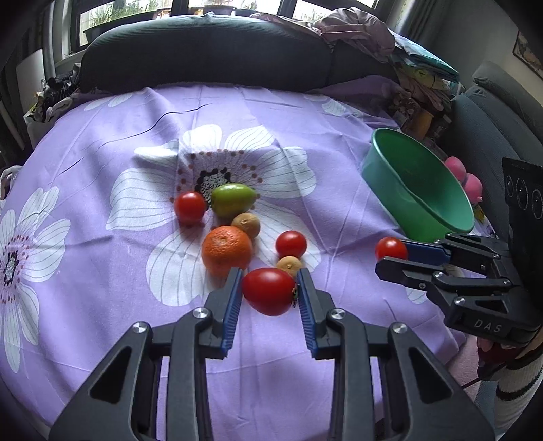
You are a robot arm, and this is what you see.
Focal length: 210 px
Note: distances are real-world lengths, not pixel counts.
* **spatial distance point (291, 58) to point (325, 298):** 60.0 cm
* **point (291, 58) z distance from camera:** 44.2 cm
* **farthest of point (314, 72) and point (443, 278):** Point (314, 72)
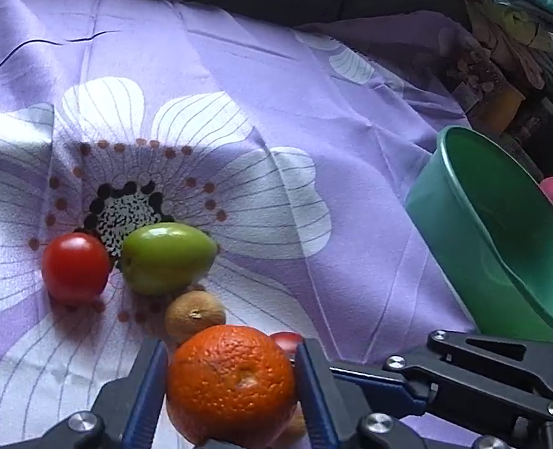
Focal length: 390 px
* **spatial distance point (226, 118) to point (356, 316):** 14.6 cm
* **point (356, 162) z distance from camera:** 27.0 cm
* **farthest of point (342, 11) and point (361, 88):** Point (342, 11)
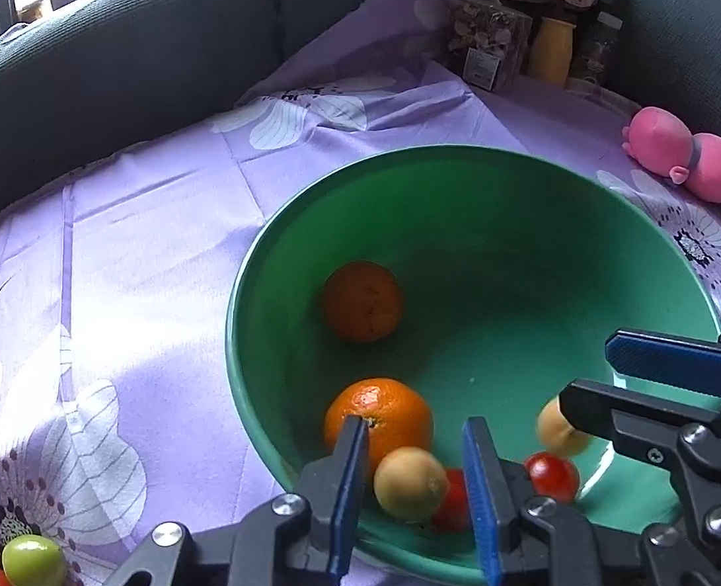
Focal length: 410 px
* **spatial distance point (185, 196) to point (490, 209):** 23.9 cm
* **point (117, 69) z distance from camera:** 35.7 cm
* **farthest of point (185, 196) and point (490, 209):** Point (185, 196)
